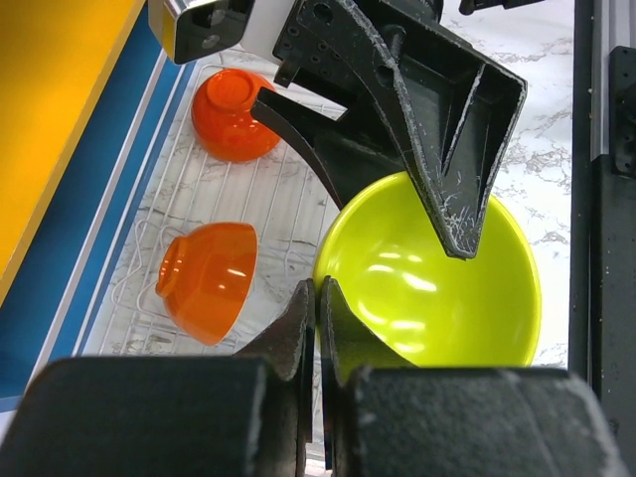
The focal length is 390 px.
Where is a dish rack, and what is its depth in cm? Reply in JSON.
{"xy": [272, 193], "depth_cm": 46.3}
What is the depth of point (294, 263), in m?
0.439
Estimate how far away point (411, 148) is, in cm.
15.7
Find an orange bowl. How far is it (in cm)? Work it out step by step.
Pixel: (206, 273)
Edge pixels: (187, 332), (223, 222)
Apparent span = sqrt((223 - 187)**2 + (332 - 222)**2) = 116 px
Actual span ~ 9.9 cm
Depth = focal length * actual span / apparent span = 390 * 9.9 / 116 = 33.3 cm
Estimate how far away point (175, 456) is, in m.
0.030
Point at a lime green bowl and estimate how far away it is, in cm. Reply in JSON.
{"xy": [444, 312], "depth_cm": 19.6}
